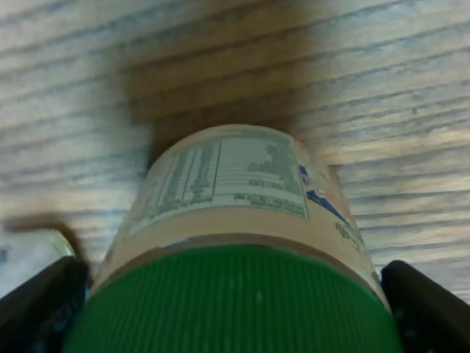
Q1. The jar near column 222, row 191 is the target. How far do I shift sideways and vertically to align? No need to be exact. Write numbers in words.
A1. Left: zero inches; up: one inch.

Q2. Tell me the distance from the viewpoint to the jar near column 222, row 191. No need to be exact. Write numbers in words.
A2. Three inches.

